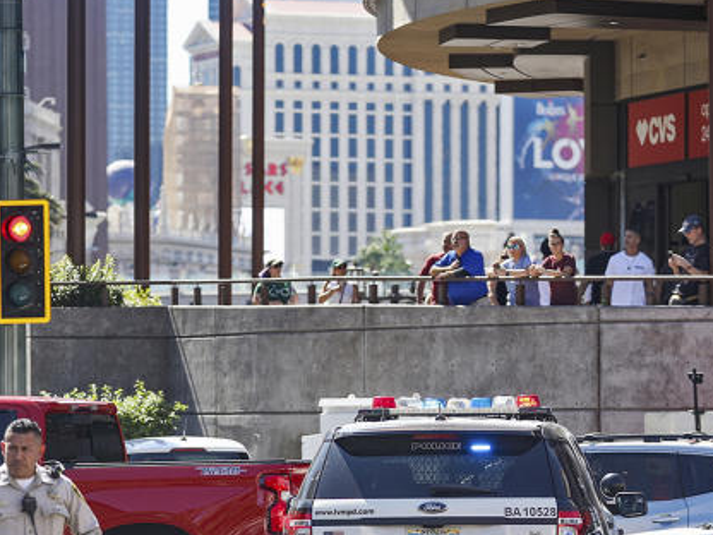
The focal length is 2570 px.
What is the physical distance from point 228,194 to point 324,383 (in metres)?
12.8

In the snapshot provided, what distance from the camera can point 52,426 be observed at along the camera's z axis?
20112 mm

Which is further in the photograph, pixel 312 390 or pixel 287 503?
pixel 312 390

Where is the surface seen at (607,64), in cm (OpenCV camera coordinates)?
(463, -375, 4783)

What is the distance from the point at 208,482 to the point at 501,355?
1611 centimetres

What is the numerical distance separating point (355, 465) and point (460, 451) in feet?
2.06

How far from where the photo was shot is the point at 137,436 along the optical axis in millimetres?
37386

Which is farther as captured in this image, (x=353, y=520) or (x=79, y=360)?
(x=79, y=360)

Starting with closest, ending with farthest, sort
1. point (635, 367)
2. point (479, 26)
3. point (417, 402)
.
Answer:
point (417, 402) → point (635, 367) → point (479, 26)

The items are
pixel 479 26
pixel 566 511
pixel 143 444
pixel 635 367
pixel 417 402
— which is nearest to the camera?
pixel 566 511

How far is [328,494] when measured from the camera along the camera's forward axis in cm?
1512

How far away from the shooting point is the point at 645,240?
154 ft

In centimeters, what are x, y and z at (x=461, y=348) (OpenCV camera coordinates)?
(145, 113, 3561)

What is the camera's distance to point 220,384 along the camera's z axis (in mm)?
38826

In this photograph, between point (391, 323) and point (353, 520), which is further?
point (391, 323)

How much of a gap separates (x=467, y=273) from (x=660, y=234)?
11027 millimetres

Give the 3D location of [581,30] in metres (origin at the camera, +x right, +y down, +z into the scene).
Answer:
(3.81, -4.01, 43.83)

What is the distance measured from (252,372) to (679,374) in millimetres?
7167

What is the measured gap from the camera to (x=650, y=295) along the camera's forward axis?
115 feet

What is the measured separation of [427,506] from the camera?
590 inches

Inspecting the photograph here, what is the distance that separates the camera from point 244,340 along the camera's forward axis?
38449 mm

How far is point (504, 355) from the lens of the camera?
115 ft

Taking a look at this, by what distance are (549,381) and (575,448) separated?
63.0ft
